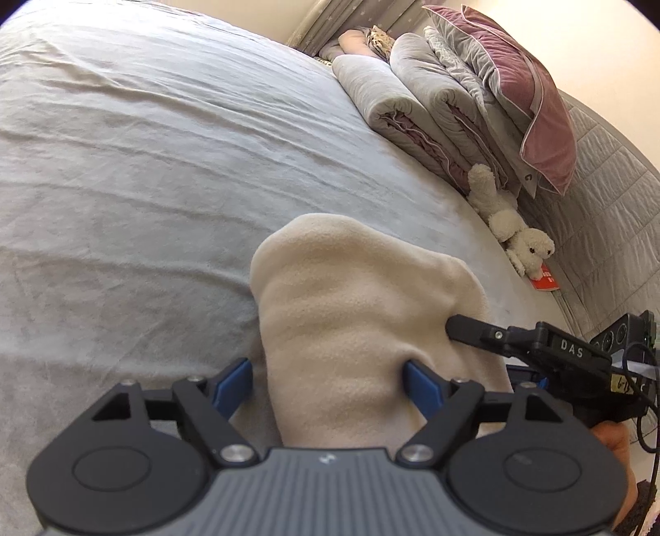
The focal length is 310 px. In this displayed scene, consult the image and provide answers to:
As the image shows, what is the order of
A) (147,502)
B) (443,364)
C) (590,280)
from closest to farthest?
(147,502)
(443,364)
(590,280)

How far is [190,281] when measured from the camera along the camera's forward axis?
163mm

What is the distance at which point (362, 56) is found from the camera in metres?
0.860

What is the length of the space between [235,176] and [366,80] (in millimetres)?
686

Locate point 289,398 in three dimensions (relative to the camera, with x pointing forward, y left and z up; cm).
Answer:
(12.4, 1.6, -4.5)

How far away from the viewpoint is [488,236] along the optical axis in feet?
2.095

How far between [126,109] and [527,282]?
2.763ft

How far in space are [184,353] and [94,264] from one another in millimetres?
71

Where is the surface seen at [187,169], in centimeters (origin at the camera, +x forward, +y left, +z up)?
(21.9, 11.4, 9.9)

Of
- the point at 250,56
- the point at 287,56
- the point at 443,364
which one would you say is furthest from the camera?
the point at 287,56

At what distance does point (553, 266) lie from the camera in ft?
2.578

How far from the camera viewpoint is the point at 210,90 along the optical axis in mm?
336

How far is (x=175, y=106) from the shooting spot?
26.3 cm

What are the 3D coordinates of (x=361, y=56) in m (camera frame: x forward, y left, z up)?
(0.862, -0.118, 0.834)

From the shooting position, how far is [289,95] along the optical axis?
1.630 feet

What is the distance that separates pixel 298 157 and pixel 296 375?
28.8 centimetres

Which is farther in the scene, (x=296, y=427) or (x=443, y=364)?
(x=443, y=364)

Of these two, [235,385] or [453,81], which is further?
[453,81]

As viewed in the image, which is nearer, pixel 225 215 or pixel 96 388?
pixel 96 388

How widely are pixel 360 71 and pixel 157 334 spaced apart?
93.4 centimetres

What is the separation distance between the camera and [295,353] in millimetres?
130

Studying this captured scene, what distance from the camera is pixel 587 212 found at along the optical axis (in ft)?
2.371

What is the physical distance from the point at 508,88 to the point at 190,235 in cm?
66.8
